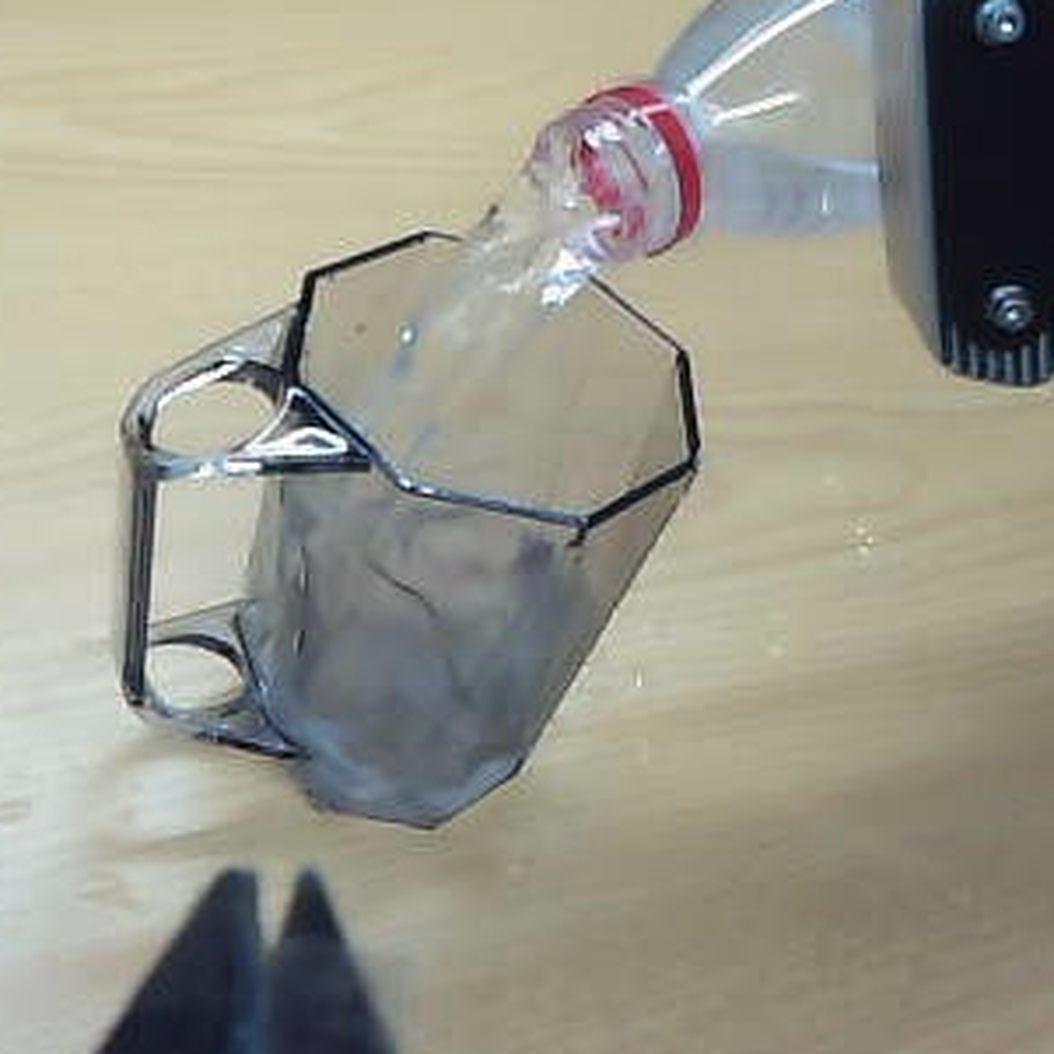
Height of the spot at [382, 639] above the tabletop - 0.059 metres
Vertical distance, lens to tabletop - 0.283 metres
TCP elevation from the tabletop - 0.195 metres
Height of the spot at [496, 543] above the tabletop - 0.092 metres
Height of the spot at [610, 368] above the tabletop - 0.090 metres
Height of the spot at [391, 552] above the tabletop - 0.082 metres
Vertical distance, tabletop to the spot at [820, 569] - 0.000 metres
